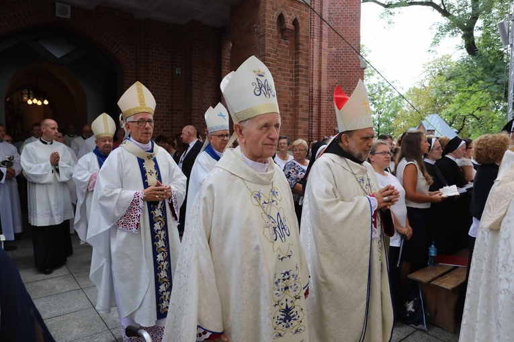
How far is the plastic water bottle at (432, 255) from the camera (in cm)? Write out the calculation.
Opposite edges: (433, 241), (431, 266)
Actual span ~ 31.8 cm
Span in pixels = sqrt((433 - 431)**2 + (266 - 241)**2) = 25 px
Focal length ~ 360 px
Depth = focal length * actual span / span in pixels = 360 * 31.8 / 25 = 457.9 cm
